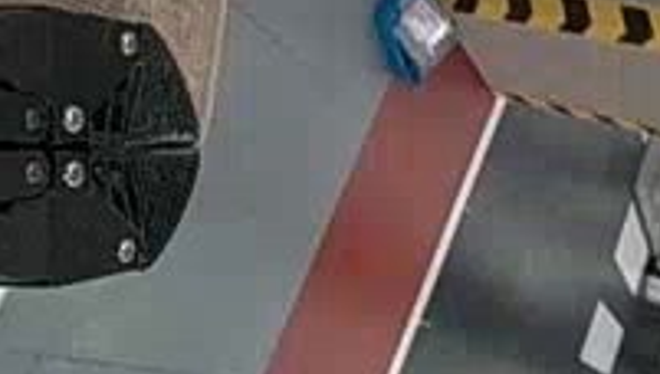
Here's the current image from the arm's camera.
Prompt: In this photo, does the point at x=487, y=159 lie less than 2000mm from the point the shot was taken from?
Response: No.

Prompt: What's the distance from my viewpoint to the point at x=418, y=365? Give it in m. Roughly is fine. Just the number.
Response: 3.19

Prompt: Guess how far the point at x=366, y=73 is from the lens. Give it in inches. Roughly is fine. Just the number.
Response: 85

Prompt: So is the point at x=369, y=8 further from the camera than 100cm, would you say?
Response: Yes.

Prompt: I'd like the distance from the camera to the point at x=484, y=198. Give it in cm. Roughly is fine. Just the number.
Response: 329

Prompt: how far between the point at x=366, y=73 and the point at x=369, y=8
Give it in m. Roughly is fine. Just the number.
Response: 0.20

